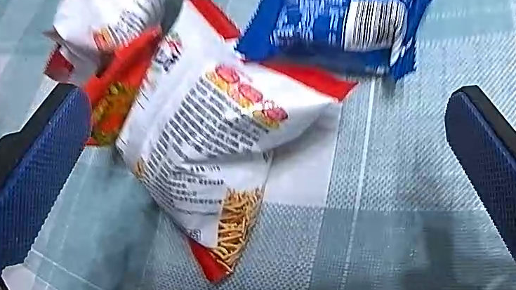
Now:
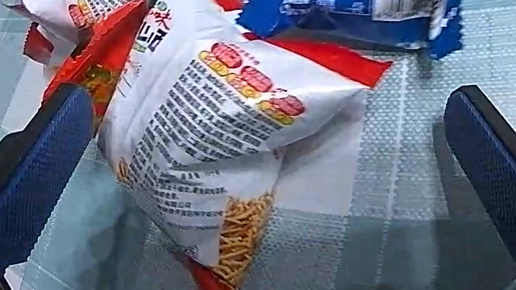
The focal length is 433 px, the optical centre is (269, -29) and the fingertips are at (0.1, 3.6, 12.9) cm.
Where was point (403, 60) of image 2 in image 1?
[371, 82]
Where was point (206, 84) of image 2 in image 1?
[211, 96]
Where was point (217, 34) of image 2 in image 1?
[220, 58]
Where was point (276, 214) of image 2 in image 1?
[265, 207]
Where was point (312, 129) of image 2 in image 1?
[294, 134]
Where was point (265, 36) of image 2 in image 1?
[257, 61]
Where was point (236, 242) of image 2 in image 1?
[232, 228]
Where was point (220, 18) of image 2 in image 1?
[222, 46]
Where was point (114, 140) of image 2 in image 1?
[133, 142]
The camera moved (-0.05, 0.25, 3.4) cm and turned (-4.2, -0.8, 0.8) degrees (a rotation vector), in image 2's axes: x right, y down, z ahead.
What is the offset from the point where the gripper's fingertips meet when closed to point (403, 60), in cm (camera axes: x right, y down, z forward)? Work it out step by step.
In image 1: (371, 82)
Lens distortion: small
Corrected for the turn = (371, 82) rotated by (4.2, 0.8, -0.8) degrees = (377, 48)
Shift in x = 377 − 403 = -26 px
Pixels from centre = 377 − 269 = 108 px
Depth = (focal length × move right − pixels from centre × move ahead) ÷ shift = (433 × (-0.05) − 108 × 3.4) ÷ (-26) = (-21.65 − 367.2) ÷ (-26) = -388.85 ÷ (-26) = 15.0 cm
Right of the camera ≈ 4.9 cm
Down from the camera ≈ 3.3 cm
Offset = (right, down, depth) − fingertips = (4.9, 3.3, 15.0) − (0.1, 3.6, 12.9) = (4.8, -0.3, 2.1) cm
Between the fingers? no
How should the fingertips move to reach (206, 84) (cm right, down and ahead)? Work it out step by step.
In image 1: (211, 96)
Lens distortion: too large to triangulate
Estimated depth ≈ 11.3 cm
Right of the camera = (x − centre x) × depth ÷ focal length = (206 − 269) × 11.3 ÷ 433 = -1.6 cm
Down from the camera = (y − centre y) × depth ÷ focal length = (84 − (-29)) × 11.3 ÷ 433 = 2.9 cm
Offset = (right, down, depth) − fingertips = (-1.6, 2.9, 11.3) − (0.1, 3.6, 12.9) = (-1.7, -0.7, -1.6) cm
Between the fingers? yes
